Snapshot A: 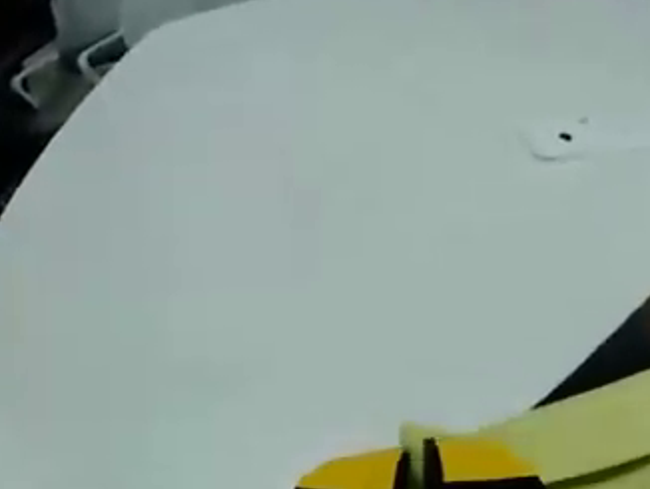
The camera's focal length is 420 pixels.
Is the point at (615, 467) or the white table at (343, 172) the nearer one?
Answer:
point at (615, 467)
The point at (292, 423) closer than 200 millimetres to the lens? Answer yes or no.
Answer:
Yes.
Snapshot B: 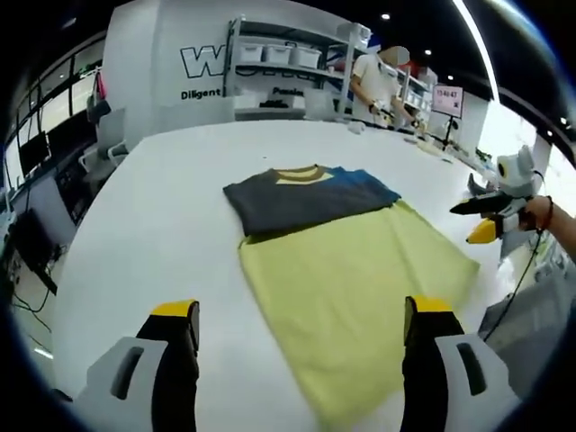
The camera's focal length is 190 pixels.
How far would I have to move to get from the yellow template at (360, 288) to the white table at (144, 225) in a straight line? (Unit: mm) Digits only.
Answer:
333
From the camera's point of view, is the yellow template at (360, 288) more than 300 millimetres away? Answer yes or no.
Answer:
No.
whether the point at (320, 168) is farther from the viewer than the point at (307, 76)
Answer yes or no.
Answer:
No.
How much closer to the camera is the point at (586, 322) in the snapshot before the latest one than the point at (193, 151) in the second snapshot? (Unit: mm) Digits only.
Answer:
356
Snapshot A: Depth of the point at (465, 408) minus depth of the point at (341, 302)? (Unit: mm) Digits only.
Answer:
-45
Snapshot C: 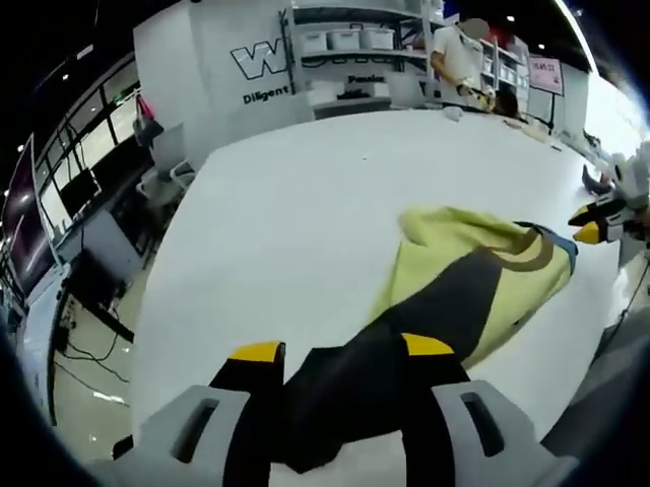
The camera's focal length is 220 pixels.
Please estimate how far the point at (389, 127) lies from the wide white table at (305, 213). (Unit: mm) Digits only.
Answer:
567
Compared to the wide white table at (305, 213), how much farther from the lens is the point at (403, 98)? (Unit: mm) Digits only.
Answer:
1220
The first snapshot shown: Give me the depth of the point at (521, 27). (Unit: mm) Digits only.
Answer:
424
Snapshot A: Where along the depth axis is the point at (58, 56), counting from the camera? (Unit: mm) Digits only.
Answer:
1517
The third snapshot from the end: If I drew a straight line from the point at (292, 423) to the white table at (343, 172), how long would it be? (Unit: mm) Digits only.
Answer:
155
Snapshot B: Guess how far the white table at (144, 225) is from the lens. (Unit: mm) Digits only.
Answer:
244
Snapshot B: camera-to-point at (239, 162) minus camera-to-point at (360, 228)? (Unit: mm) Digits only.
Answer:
162
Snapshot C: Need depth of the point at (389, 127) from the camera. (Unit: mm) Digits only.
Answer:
682
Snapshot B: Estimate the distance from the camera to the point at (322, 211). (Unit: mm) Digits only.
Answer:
312
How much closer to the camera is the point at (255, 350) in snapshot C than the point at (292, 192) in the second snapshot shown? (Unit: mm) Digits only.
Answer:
261
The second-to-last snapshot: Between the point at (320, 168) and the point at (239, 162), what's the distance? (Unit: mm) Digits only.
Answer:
203
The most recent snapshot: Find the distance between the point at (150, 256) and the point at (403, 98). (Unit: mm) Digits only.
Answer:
2778
